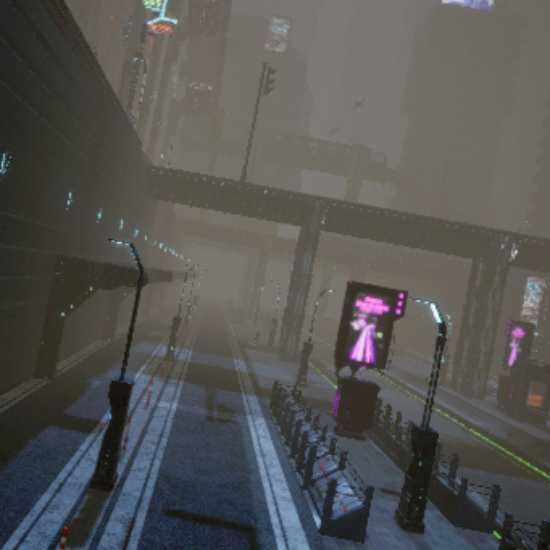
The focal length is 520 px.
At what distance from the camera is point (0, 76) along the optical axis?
1208 centimetres

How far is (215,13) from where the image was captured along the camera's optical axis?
199 feet

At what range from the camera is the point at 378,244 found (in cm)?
7439

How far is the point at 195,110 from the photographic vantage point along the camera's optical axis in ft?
244

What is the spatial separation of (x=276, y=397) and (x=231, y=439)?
4.44 metres

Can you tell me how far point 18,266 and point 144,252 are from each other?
30502mm

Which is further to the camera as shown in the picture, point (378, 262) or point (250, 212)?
point (378, 262)

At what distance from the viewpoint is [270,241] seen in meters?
73.2

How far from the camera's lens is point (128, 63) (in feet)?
143

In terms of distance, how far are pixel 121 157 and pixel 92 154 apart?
5924 mm

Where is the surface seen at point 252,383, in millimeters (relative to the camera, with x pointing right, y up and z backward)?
(-1393, -5731, -27689)

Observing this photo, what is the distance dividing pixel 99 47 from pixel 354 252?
4243 cm

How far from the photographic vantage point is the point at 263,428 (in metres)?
19.5

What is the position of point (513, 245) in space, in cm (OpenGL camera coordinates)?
(1688, 216, -4037)

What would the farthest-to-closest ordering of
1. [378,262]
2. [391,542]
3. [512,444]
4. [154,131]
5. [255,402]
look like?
[378,262] → [154,131] → [512,444] → [255,402] → [391,542]

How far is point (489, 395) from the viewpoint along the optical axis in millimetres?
43468

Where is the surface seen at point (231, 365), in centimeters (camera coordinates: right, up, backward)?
(-289, -554, -3182)

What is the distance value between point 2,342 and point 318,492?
10.7 metres

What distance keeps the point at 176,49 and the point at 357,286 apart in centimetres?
5493

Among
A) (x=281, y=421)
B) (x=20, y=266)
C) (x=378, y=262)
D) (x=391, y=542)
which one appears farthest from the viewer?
(x=378, y=262)

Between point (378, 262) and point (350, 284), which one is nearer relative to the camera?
point (350, 284)

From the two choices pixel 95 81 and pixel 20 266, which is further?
pixel 95 81

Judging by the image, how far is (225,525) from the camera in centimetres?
1125
